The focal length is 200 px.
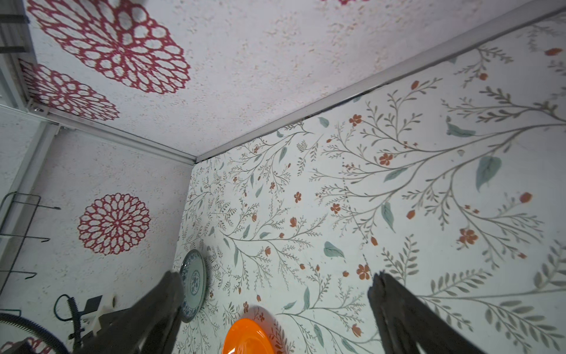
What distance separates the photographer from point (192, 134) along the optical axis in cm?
59.5

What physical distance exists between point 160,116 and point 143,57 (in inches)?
7.86

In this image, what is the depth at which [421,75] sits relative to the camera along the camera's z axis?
242mm

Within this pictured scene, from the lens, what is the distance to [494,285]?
166mm

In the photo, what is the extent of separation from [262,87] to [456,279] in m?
0.374

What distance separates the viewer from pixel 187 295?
51.6 centimetres

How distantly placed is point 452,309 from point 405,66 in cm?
27.2

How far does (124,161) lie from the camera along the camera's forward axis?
63.3cm

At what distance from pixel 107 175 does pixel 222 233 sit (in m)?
0.425

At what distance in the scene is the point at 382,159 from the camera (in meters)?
0.255

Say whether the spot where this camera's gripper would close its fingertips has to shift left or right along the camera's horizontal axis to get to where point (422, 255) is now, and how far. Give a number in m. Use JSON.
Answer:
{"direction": "right", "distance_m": 0.147}

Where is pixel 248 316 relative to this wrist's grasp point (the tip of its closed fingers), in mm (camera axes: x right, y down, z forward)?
(-58, 190, 258)

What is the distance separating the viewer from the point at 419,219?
21.3cm

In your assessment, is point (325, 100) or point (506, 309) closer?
point (506, 309)

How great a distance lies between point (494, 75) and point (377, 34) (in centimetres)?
13.7

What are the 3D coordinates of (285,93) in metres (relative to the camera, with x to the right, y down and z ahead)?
(0.008, -0.146, 0.392)

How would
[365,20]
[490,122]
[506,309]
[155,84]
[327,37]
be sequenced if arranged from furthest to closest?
[155,84] > [327,37] > [365,20] > [490,122] > [506,309]

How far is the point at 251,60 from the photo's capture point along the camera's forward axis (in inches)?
12.86

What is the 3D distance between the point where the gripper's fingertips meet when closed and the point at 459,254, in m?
0.192

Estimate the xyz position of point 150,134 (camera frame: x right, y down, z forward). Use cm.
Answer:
(-41.0, -11.0, 61.9)

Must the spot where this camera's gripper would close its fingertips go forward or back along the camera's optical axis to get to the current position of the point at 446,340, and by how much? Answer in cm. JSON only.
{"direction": "back", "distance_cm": 3.5}

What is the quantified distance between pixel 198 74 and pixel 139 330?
0.384 meters

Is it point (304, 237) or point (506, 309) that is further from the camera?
point (304, 237)

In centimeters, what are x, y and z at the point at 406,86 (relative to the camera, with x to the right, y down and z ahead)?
(16.1, -10.3, 25.4)

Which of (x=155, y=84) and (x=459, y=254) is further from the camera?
(x=155, y=84)

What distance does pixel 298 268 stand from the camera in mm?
304

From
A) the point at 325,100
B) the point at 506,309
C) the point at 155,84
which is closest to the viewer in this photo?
the point at 506,309
